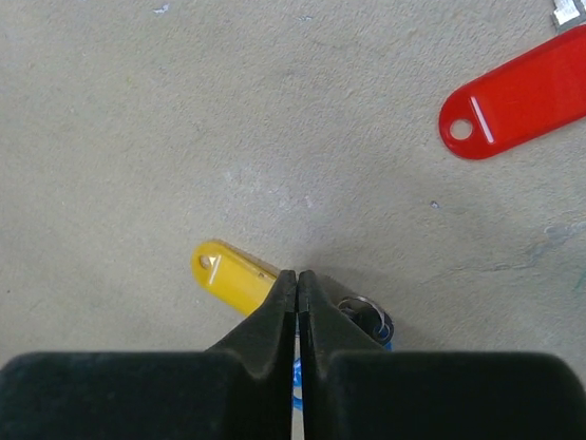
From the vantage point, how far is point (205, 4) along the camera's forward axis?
0.144 meters

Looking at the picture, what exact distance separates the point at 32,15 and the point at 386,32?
0.147 metres

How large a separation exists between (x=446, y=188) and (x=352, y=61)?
0.049m

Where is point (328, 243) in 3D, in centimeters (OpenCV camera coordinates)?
(1.3, 0.8, 14.9)

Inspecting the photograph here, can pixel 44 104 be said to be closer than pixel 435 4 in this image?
No

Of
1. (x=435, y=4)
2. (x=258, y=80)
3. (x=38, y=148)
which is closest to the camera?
(x=435, y=4)

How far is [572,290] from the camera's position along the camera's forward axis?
0.123 meters

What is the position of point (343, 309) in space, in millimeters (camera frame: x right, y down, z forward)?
(19, 33, 150)

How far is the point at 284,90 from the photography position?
0.463 ft

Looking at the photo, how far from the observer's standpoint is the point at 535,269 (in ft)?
0.410

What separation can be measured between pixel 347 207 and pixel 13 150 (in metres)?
0.165

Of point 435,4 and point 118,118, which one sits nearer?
point 435,4

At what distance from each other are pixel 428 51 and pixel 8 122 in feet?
0.614

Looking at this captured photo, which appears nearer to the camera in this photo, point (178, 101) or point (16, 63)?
point (178, 101)

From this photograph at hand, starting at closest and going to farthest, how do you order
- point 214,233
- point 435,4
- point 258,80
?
point 435,4 < point 258,80 < point 214,233

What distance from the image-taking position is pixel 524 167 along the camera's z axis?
119mm

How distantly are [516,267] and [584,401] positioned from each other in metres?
0.106

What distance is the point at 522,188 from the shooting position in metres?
0.121

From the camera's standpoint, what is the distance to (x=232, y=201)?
0.525 feet

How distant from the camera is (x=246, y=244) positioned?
16.3 cm

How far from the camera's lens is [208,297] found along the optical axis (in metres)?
0.177

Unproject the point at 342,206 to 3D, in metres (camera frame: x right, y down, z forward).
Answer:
(0.017, -0.005, 0.144)

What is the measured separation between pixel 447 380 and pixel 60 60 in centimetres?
19.5
